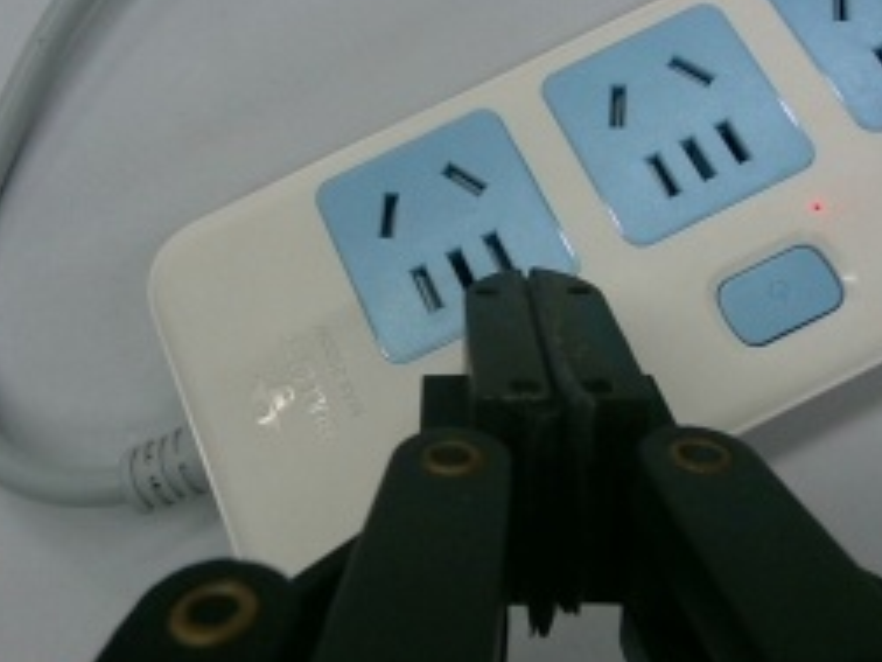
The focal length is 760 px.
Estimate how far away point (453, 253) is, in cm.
12.3
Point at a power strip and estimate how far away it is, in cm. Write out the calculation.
Location: (855, 138)
Edge pixels: (586, 37), (766, 417)
Size in pixels = √((766 - 586)² + (417 - 37)²) = 420 px
True size ≈ 6.9 cm
Distance = focal length · true size / size in pixels = 760 · 6.9 / 420 = 12.5 cm
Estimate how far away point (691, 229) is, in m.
0.120
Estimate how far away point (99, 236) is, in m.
0.164
